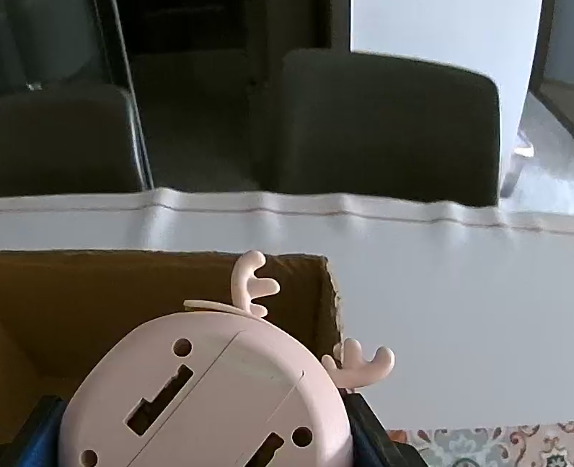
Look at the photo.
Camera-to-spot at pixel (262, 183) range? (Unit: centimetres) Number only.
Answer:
178.8
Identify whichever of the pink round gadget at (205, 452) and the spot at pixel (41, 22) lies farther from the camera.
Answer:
spot at pixel (41, 22)
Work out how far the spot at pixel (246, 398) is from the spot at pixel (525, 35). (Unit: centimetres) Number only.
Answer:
147.9
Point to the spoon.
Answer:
No spoon visible.
